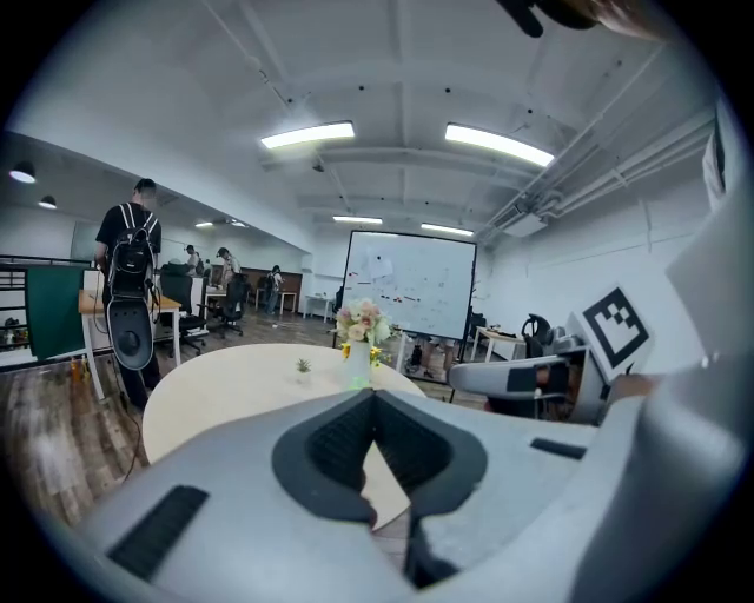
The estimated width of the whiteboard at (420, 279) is 113.9 centimetres.
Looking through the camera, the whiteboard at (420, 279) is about 151.1 centimetres away.
